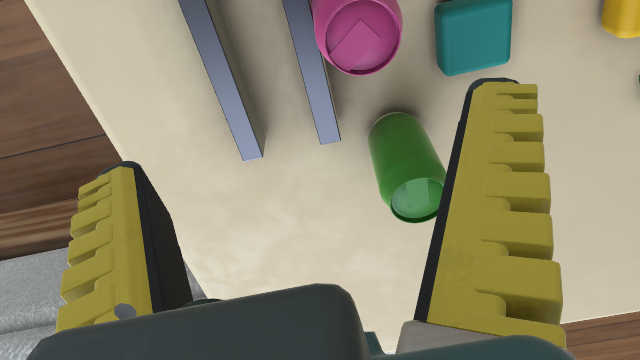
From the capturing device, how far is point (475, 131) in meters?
0.105

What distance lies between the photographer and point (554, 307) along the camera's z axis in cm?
6.4

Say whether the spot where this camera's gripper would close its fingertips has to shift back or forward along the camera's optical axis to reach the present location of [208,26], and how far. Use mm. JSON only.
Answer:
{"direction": "forward", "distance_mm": 113}

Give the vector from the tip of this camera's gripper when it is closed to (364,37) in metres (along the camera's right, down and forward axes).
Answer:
(0.027, -0.063, 0.063)

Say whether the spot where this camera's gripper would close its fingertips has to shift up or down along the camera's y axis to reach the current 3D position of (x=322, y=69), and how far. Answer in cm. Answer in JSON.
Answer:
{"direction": "up", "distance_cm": 6.5}

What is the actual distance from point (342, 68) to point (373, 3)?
0.034 m

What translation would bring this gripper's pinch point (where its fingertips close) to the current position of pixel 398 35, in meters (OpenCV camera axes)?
(0.044, -0.063, 0.062)

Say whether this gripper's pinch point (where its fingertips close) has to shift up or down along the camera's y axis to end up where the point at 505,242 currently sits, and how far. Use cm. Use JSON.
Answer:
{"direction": "down", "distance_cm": 1.9}

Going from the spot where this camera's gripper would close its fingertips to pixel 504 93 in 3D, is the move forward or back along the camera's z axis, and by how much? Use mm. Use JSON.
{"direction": "back", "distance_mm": 27}

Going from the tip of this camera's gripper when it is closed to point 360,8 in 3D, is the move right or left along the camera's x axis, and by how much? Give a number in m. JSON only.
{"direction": "right", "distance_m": 0.024}

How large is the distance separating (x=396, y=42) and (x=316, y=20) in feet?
0.138

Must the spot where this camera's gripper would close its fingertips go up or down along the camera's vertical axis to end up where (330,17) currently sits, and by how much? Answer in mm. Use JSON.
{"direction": "up", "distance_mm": 69}

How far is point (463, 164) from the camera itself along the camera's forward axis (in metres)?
0.097

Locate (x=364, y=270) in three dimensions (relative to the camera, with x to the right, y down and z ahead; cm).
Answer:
(4.7, 9.5, 43.6)

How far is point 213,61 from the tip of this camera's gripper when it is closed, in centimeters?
15.7

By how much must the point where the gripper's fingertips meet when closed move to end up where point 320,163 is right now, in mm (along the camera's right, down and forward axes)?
(5, -6, 212)

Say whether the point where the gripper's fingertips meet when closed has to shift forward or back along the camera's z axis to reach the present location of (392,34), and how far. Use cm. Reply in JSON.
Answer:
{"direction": "forward", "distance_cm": 6.3}

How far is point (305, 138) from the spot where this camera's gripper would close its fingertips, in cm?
19.9

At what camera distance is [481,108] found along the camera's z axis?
0.112 metres

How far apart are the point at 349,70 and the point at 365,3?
33 mm
